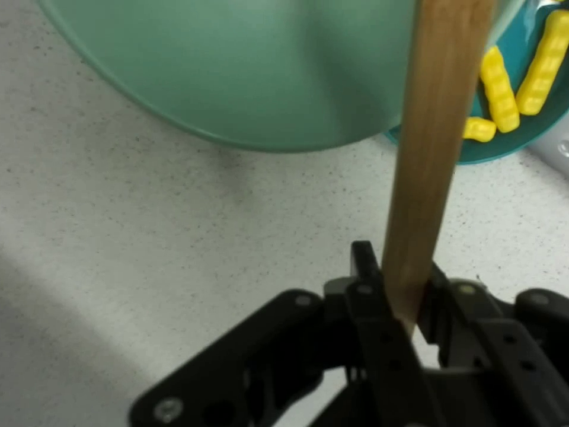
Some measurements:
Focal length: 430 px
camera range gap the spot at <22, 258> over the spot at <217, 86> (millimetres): 154
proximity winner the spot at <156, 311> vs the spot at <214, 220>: spot at <214, 220>
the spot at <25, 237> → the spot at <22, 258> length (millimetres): 24
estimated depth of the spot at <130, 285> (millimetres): 354
